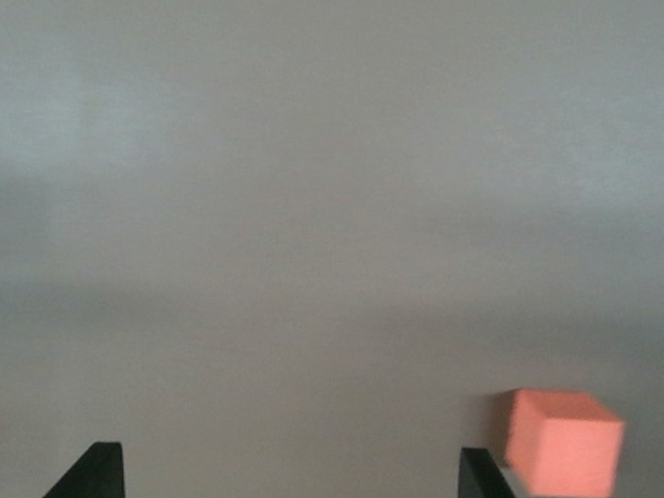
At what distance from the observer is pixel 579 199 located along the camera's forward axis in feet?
1.49

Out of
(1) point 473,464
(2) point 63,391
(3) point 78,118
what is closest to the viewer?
(1) point 473,464

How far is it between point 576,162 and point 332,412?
0.28m

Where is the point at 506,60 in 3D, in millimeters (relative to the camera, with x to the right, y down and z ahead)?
(133, -143, 437)

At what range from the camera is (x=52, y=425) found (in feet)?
1.54

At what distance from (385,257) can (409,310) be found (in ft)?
0.16

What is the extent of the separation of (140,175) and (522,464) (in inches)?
14.90

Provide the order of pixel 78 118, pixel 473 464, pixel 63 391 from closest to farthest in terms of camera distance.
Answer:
pixel 473 464 → pixel 78 118 → pixel 63 391

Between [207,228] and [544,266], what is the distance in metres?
0.27

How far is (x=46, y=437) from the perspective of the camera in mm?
472

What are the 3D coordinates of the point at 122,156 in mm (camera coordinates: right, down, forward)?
(-162, -72, 442)

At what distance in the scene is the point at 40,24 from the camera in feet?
1.40

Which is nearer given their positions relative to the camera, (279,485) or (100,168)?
(100,168)

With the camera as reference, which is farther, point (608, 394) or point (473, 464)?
point (608, 394)

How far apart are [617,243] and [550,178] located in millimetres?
78

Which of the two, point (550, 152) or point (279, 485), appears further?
point (279, 485)

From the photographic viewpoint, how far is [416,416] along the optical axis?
1.561 ft

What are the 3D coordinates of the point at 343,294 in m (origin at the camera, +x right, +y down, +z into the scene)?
(0.009, 0.037, 0.460)

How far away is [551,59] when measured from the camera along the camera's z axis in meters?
0.44

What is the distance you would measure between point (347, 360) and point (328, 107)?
0.665ft

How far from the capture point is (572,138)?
44.6 centimetres

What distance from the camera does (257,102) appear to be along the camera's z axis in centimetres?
43.8

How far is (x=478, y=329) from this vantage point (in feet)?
1.53
